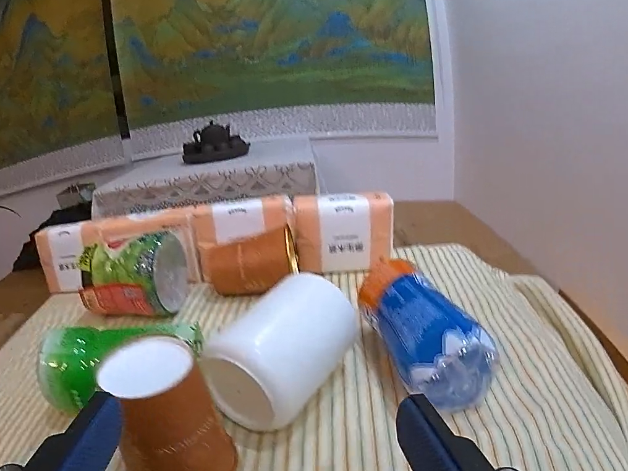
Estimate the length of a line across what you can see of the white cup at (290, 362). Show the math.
True size ≈ 6.4 cm
Opposite edges: (249, 311), (314, 392)
Size in the image = √((314 - 249)² + (392 - 311)²) = 104 px
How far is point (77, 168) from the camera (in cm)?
174.9
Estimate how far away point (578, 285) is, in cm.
75.9
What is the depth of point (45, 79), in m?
1.525
